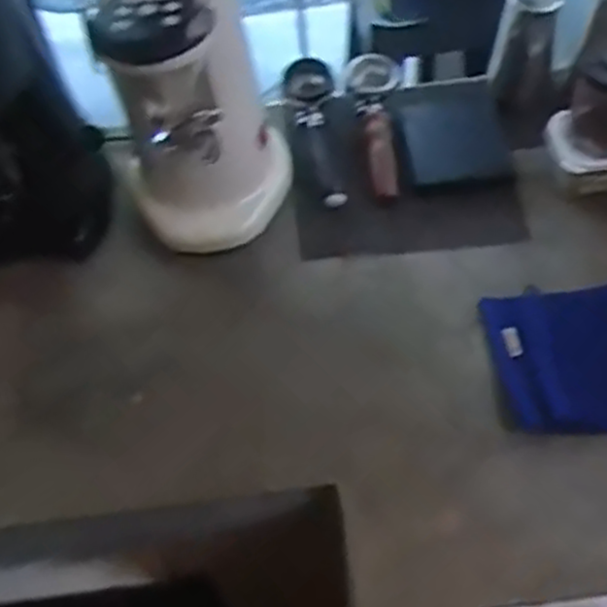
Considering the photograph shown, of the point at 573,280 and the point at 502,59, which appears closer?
the point at 573,280

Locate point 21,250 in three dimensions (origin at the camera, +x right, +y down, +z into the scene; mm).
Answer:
(-372, -70, 1018)

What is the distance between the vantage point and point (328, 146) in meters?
1.068

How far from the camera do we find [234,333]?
891 mm

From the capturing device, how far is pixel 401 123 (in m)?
1.098

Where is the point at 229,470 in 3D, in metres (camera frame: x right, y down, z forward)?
(-0.081, 0.184, 0.844)

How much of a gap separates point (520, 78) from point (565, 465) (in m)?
0.587

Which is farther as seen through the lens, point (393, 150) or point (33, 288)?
point (393, 150)

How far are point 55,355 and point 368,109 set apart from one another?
543 millimetres

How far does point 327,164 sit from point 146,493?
496 mm

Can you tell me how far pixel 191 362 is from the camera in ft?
2.878

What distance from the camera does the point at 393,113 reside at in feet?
3.564

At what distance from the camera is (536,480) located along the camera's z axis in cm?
78.3

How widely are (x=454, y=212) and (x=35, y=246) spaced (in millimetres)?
550

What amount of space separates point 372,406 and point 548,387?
191mm

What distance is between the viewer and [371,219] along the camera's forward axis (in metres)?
0.998

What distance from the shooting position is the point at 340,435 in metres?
0.862

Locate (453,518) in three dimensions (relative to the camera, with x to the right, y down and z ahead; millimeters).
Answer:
(155, 223, 794)

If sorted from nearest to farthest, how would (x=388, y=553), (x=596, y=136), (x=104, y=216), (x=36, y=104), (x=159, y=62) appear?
(x=159, y=62) → (x=388, y=553) → (x=36, y=104) → (x=596, y=136) → (x=104, y=216)

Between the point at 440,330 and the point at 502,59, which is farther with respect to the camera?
the point at 502,59

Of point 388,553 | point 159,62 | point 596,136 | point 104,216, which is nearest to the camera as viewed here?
point 159,62

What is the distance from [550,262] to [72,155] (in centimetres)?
63.0

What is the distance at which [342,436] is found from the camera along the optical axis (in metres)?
0.863
